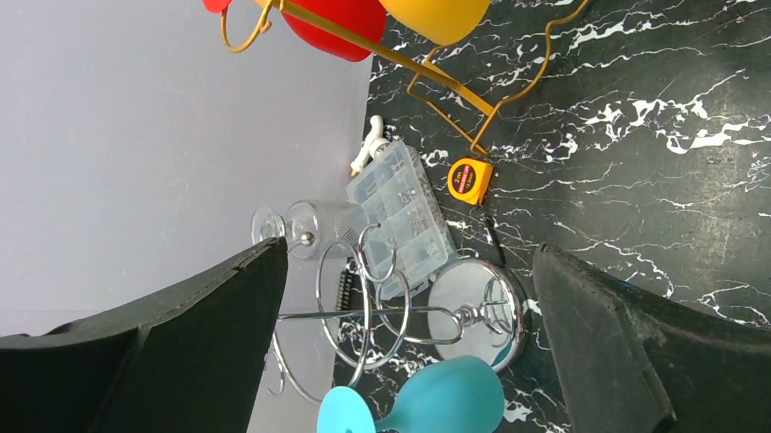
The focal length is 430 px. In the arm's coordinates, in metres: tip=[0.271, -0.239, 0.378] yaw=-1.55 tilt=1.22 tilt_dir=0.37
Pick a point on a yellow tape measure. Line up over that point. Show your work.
Yellow tape measure: pixel (471, 173)
Where the gripper would land: (669, 272)
Offset right in the image ≈ -0.217 m
Offset up in the image ≈ 0.134 m
Image right, in the arm's axes = (cos(yaw), sin(yaw)) = (cos(-1.55), sin(-1.55)) = (0.021, -1.000)
Image up, in the arm's axes = (-sin(yaw), cos(yaw)) = (1.000, 0.021)
Move = offset right × image right + offset up × image up = -0.217 × (0.021, -1.000) + 0.134 × (1.000, 0.021) = (0.129, 0.220) m
Goal = tip + move = (0.271, -0.239) + (0.129, 0.220) = (0.400, -0.019) m
Distance to move = √(0.129² + 0.220²) = 0.255 m
Lined up before moving (within 0.02 m)? 0.255 ≥ 0.02, so no
